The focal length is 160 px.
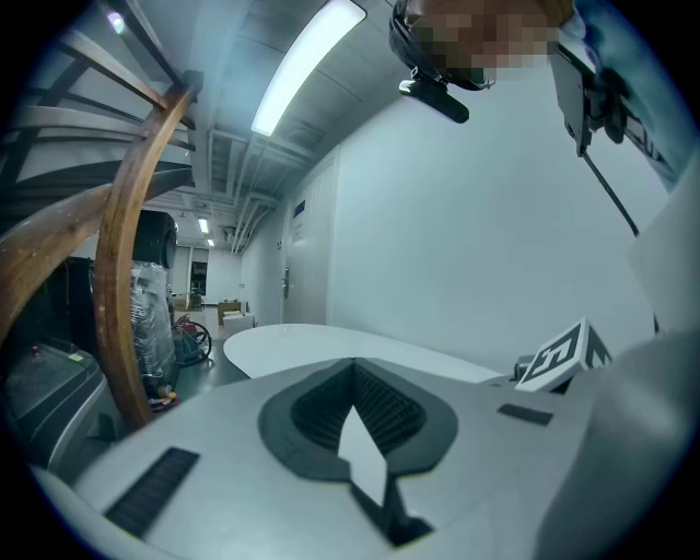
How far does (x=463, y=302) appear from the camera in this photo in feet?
1.577

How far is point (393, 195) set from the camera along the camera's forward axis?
69.2 cm

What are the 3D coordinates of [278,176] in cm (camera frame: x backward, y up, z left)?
(-159.3, 117.4, 81.0)

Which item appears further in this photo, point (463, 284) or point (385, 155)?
point (385, 155)

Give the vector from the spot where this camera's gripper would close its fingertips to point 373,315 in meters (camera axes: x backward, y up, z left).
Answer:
(-0.648, -0.109, -0.100)

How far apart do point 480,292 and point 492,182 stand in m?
0.368

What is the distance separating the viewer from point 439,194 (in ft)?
1.771

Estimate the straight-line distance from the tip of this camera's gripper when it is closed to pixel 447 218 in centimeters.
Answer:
60.2

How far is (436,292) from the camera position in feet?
1.813

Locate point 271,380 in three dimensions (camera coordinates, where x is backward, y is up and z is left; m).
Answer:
(-0.074, -0.052, 0.041)

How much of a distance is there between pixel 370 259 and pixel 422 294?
0.995ft

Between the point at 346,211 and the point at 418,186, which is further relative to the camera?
the point at 346,211

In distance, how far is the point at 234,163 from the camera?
1.213m

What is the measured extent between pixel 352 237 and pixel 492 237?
63.9 cm

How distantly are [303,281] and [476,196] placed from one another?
46.35 inches

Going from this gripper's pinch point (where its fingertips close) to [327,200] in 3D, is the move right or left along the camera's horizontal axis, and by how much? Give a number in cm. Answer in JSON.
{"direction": "left", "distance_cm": 16.5}

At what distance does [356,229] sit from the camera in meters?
0.858

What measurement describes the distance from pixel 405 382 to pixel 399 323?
0.625 meters

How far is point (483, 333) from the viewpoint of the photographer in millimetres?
420

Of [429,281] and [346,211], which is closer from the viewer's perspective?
[429,281]

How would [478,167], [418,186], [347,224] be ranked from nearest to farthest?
[478,167] → [418,186] → [347,224]

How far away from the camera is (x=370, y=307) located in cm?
77.4

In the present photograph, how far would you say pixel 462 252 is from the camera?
1.597 feet

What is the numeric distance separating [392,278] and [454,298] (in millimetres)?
266

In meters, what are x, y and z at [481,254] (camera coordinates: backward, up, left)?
(-0.438, 0.084, -0.413)

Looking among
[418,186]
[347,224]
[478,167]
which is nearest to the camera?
[478,167]

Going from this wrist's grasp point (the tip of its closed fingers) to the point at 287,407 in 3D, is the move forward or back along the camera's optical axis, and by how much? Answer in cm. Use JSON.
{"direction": "back", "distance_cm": 5.6}
